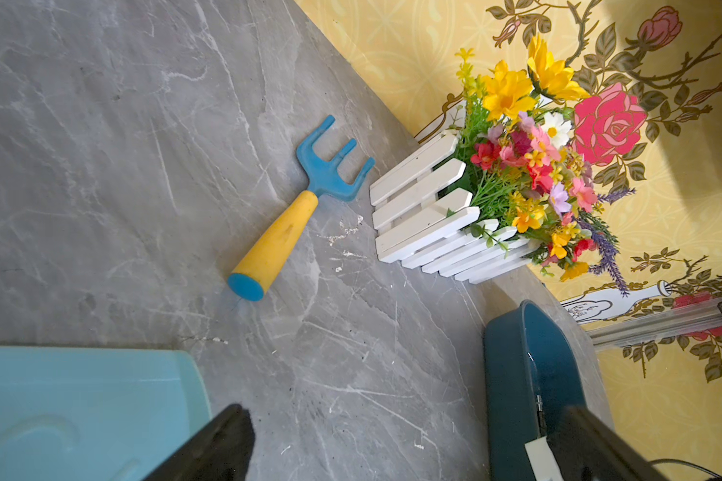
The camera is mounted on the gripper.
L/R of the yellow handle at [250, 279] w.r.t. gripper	Left.
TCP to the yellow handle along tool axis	0.114 m.
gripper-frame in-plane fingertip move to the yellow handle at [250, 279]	0.097 m left, then 0.028 m down.
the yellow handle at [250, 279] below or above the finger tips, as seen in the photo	Above.
